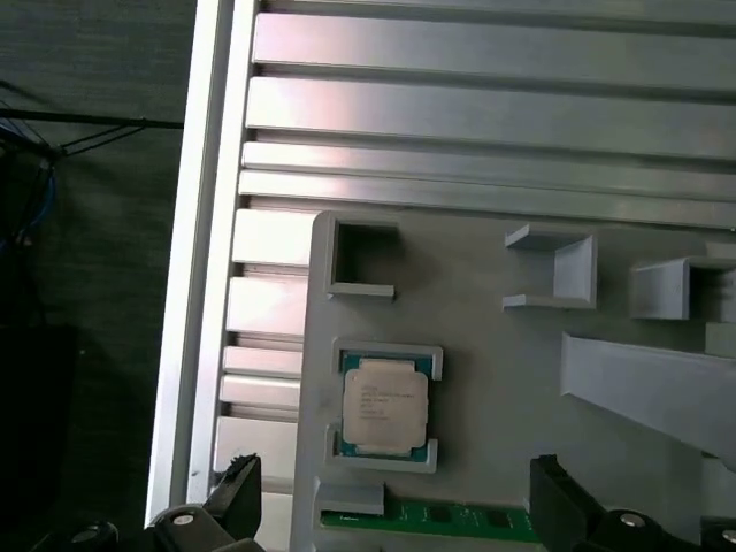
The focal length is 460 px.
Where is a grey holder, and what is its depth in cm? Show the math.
Pixel: (696, 286)
Opposite edges: (683, 258), (683, 320)
Apparent size = 320 - 258 = 62 px
Actual size ≈ 2.9 cm
Depth = focal length × actual size / apparent size = 460 × 2.9 / 62 = 21.5 cm
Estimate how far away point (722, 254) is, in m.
0.25
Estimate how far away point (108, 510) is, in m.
1.09
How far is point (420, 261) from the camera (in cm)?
25.3
